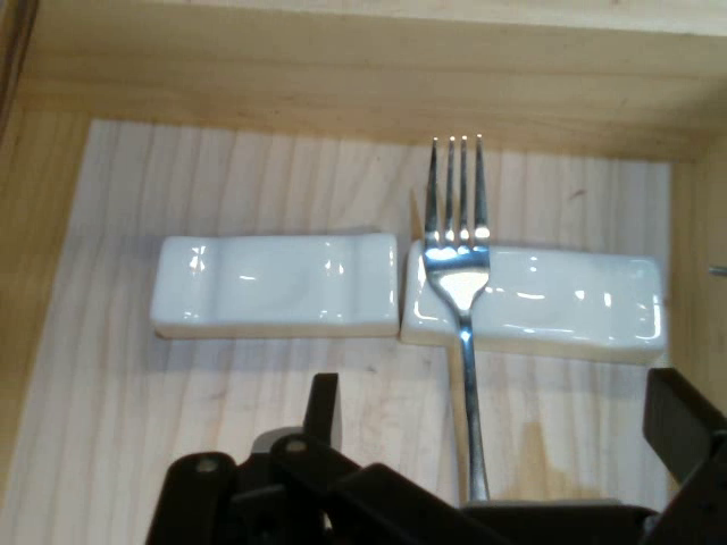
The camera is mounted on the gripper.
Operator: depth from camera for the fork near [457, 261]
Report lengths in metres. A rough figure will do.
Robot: about 0.28 metres
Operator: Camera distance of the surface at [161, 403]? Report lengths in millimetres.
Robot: about 298 millimetres
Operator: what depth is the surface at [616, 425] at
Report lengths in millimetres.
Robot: about 284 millimetres
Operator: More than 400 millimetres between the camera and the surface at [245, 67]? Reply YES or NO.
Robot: NO
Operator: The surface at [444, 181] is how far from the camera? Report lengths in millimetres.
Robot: about 297 millimetres
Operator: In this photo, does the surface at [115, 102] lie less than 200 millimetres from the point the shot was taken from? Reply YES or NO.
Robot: NO
